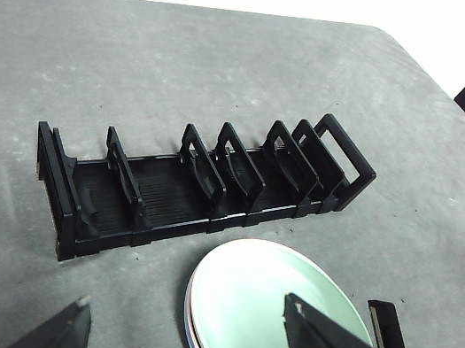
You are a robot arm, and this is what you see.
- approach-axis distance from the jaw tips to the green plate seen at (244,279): 292 millimetres
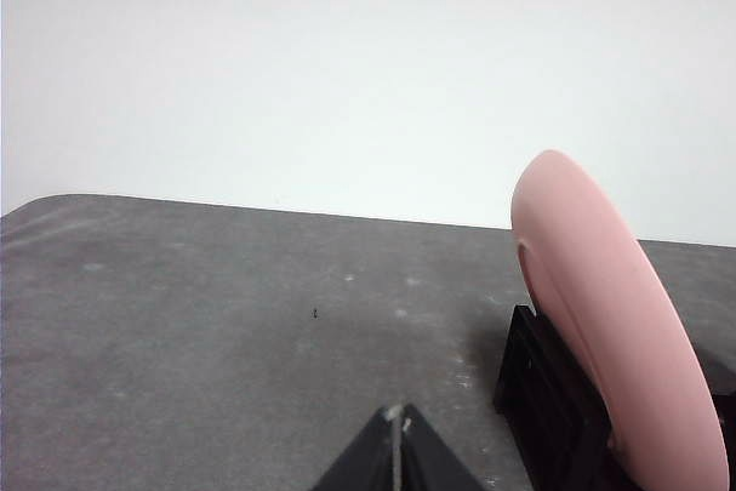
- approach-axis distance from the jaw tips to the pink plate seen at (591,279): 108 millimetres
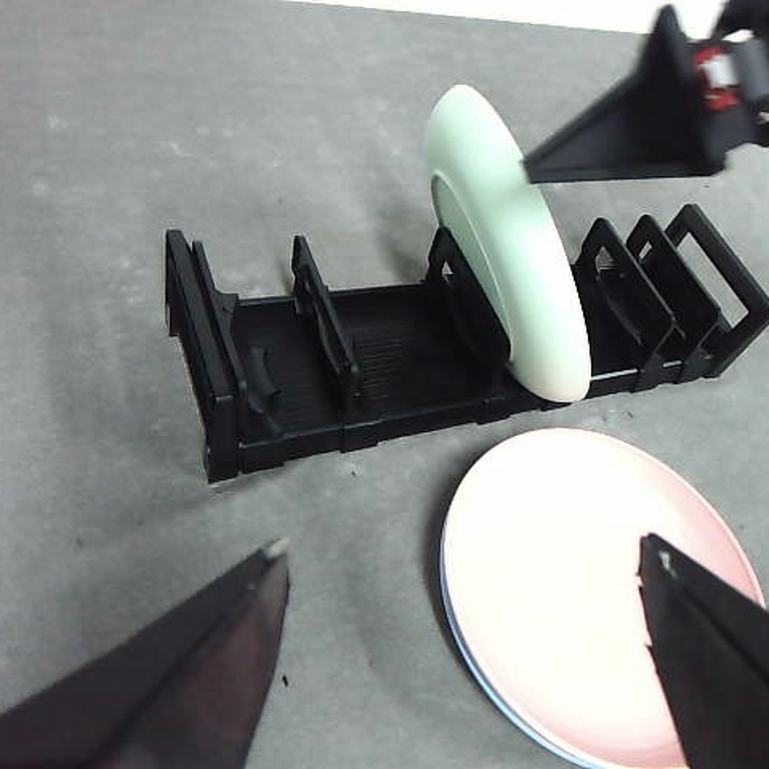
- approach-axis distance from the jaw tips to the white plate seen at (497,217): 256 millimetres
